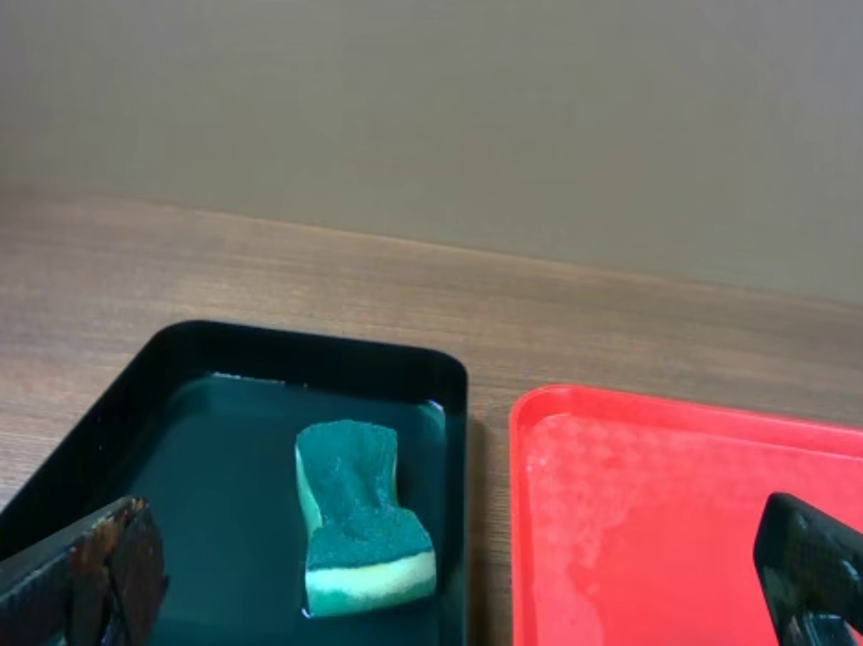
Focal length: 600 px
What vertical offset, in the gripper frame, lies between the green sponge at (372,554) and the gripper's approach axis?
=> 5.0 inches down.
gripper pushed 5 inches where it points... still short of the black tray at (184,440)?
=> Yes.
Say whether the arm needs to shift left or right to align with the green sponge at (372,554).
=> Left.
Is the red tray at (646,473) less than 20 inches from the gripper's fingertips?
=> Yes.
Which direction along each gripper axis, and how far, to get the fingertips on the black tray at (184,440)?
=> 6.0 inches left, then 5.3 inches down, then 7.7 inches forward.
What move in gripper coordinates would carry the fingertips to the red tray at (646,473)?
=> 4.4 inches right, then 6.8 inches down, then 8.3 inches forward.
